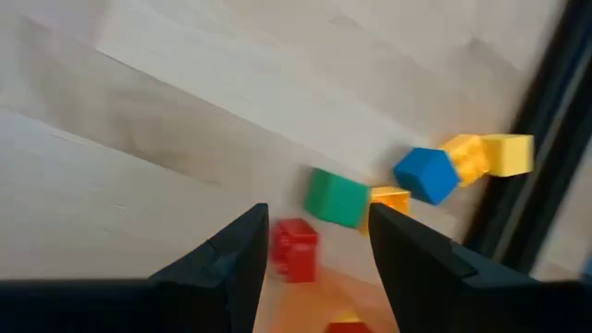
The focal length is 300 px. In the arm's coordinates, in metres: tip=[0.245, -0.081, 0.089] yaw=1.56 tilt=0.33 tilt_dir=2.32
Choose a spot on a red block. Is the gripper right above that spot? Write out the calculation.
Red block: at (294, 236)
Spot straight below the gripper: (276, 173)
Gap right in the picture ≈ 0.006 m
Gap up in the picture ≈ -0.036 m
Picture right, in the arm's axes = (cos(yaw), sin(yaw)) = (cos(1.56), sin(1.56)) = (0.011, 1.000)
Picture up, in the arm's axes = (-sin(yaw), cos(yaw)) = (-1.000, 0.011)
Move = gap right · picture right + gap up · picture up = 0.006 · (0.011, 1.000) + (-0.036) · (-1.000, 0.011) = (0.036, 0.006) m
Target = tip + move = (0.245, -0.081) + (0.036, 0.006) = (0.281, -0.075) m
Length of the move = √(0.036² + 0.006²) = 0.036 m
Lined up (within 0.02 m)? 0.036 ≥ 0.02, so no
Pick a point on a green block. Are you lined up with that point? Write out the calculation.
Green block: at (336, 203)
Spot straight below the gripper: (276, 173)
Gap right in the picture ≈ 0.034 m
Gap up in the picture ≈ -0.016 m
Picture right, in the arm's axes = (cos(yaw), sin(yaw)) = (cos(1.56), sin(1.56)) = (0.011, 1.000)
Picture up, in the arm's axes = (-sin(yaw), cos(yaw)) = (-1.000, 0.011)
Move = gap right · picture right + gap up · picture up = 0.034 · (0.011, 1.000) + (-0.016) · (-1.000, 0.011) = (0.016, 0.034) m
Target = tip + move = (0.245, -0.081) + (0.016, 0.034) = (0.261, -0.047) m
Length of the move = √(0.016² + 0.034²) = 0.038 m
Lined up (within 0.02 m)? 0.038 ≥ 0.02, so no
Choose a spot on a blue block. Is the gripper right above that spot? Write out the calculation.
Blue block: at (426, 175)
Spot straight below the gripper: (276, 173)
Gap right in the picture ≈ 0.104 m
Gap up in the picture ≈ -0.001 m
Picture right, in the arm's axes = (cos(yaw), sin(yaw)) = (cos(1.56), sin(1.56)) = (0.011, 1.000)
Picture up, in the arm's axes = (-sin(yaw), cos(yaw)) = (-1.000, 0.011)
Move = gap right · picture right + gap up · picture up = 0.104 · (0.011, 1.000) + (-0.001) · (-1.000, 0.011) = (0.002, 0.104) m
Target = tip + move = (0.245, -0.081) + (0.002, 0.104) = (0.247, 0.023) m
Length of the move = √(0.002² + 0.104²) = 0.104 m
Lined up (within 0.02 m)? 0.104 ≥ 0.02, so no
